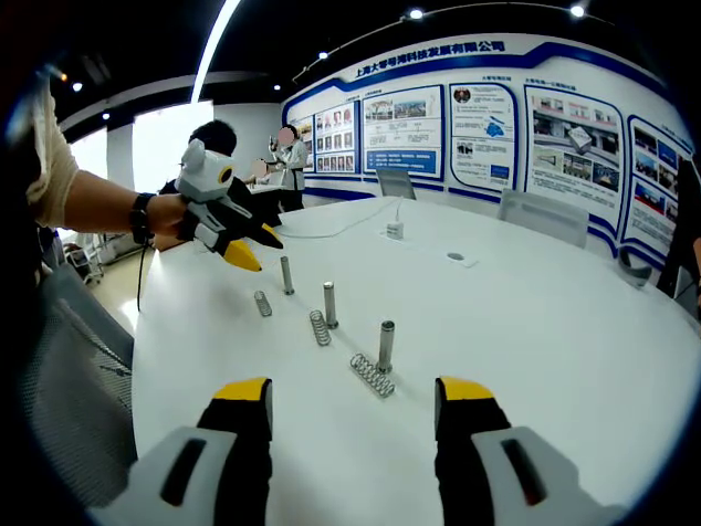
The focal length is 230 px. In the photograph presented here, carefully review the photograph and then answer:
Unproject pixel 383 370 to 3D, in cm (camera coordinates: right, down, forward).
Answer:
(3.1, 10.3, 20.4)

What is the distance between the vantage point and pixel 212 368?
19.9 centimetres

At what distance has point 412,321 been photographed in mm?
278

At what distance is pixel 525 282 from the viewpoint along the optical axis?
0.35 meters

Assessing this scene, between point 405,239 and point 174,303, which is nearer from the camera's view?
point 174,303

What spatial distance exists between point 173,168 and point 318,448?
15.021ft

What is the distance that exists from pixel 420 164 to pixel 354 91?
147.0cm

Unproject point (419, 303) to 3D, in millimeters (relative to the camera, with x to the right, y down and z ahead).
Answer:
(97, 56, 313)

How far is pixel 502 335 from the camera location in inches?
9.29

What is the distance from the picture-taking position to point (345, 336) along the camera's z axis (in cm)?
25.7

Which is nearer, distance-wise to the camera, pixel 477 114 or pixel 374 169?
pixel 477 114

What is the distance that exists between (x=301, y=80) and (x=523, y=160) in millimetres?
3896

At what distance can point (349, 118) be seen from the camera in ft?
9.05

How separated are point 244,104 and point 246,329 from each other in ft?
16.06

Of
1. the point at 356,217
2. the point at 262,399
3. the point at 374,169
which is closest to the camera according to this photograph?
the point at 262,399

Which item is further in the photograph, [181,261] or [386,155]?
[386,155]

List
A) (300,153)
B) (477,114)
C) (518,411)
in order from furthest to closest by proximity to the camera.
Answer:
(300,153)
(477,114)
(518,411)

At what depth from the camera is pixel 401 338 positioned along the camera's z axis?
24.9 cm

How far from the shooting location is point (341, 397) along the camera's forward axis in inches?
7.08

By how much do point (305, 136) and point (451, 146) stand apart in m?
2.71

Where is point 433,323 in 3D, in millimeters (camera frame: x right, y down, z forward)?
(104, 75, 272)

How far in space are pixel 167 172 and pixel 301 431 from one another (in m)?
4.56

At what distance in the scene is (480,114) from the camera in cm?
153.4
